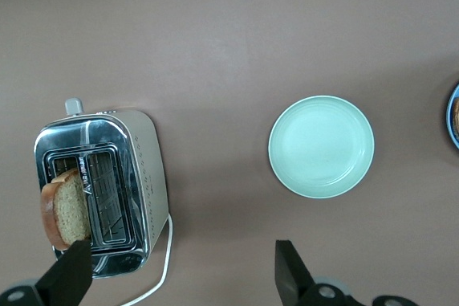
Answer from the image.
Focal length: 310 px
Does the empty mint-green plate stretch wider than 0.4 m? Answer yes or no. No.
camera to the empty mint-green plate distance pls
Give it in metres. 0.605 m.
For the log: distance between the empty mint-green plate at pixel (321,147) and the silver toaster at pixel (103,190)? Give it in metres. 0.409 m.
Please report the distance between the lens and the silver toaster. Give it in metres. 0.473 m.
